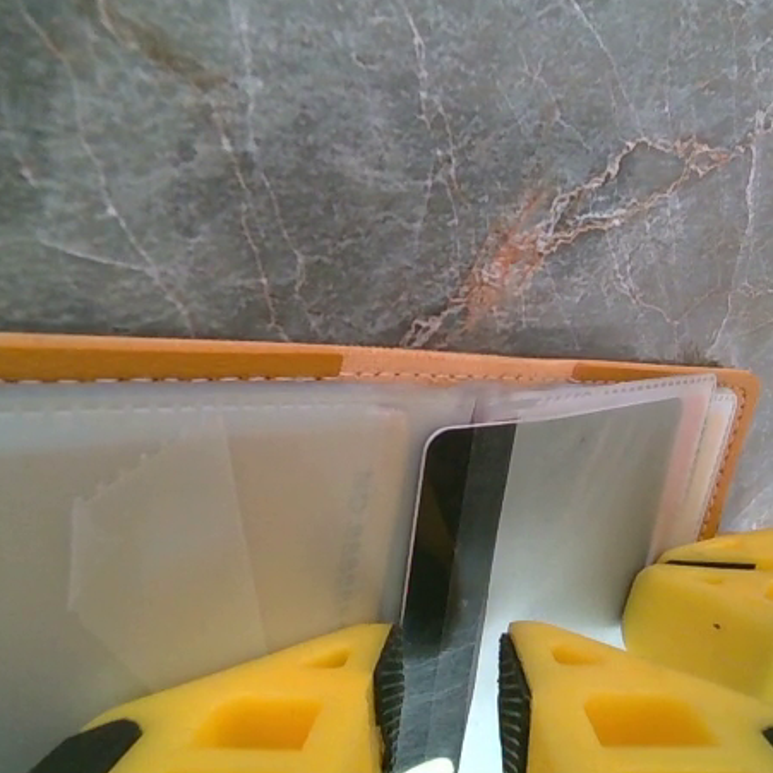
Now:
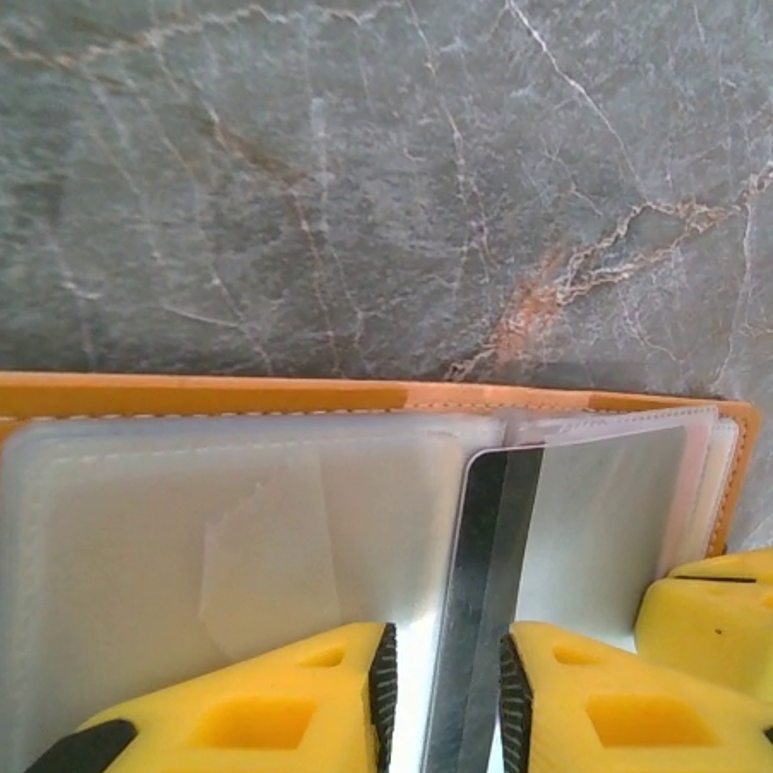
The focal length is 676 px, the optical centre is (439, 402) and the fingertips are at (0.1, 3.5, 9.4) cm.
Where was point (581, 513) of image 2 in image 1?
[562, 494]
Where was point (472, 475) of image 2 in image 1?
[431, 455]
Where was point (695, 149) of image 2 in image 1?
[697, 77]
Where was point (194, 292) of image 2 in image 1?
[82, 224]
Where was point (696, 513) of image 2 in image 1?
[690, 491]
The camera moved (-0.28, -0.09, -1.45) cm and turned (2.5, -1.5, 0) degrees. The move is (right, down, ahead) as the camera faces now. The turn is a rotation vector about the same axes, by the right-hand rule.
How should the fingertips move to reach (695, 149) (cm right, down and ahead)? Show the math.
Match in image 1: (697, 77)
Lens distortion: small
Corrected for the turn = (697, 77) rotated by (-2.5, 1.5, 0) degrees = (712, 109)
Parallax in y = 109 − 149 = -40 px
Pixels from centre = 109 − 402 = -293 px
Depth = (focal length × move down − pixels from centre × move ahead) / parallax = (676 × (-0.09) − (-293) × (-1.45)) / (-40) = (-60.84 − 424.85) / (-40) = -485.69 / (-40) = 12.1 cm
Right of the camera = (x − centre x) × depth / focal length = (695 − 439) × 12.1 / 676 = 4.6 cm
Down from the camera = (y − centre y) × depth / focal length = (149 − 402) × 12.1 / 676 = -4.5 cm
From the fingertips = (right, down, depth) − fingertips = (4.6, -4.5, 12.1) − (0.1, 3.5, 9.4) = (4.5, -8.0, 2.7) cm
Between the fingers? no
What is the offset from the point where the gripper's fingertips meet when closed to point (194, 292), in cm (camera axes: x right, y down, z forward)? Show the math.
Match in image 1: (82, 224)
Lens distortion: small
Corrected for the turn = (82, 224) rotated by (-2.5, 1.5, 0) degrees = (108, 257)
Parallax in x = 108 − 194 = -86 px
Pixels from centre = 108 − 439 = -331 px
Depth = (focal length × move right − pixels from centre × move ahead) / parallax = (676 × (-0.28) − (-331) × (-1.45)) / (-86) = (-189.28 − 479.95) / (-86) = -669.23 / (-86) = 7.8 cm
Right of the camera = (x − centre x) × depth / focal length = (194 − 439) × 7.8 / 676 = -2.8 cm
Down from the camera = (y − centre y) × depth / focal length = (292 − 402) × 7.8 / 676 = -1.3 cm
From the fingertips = (right, down, depth) − fingertips = (-2.8, -1.3, 7.8) − (0.1, 3.5, 9.4) = (-2.9, -4.8, -1.6) cm
Between the fingers? no
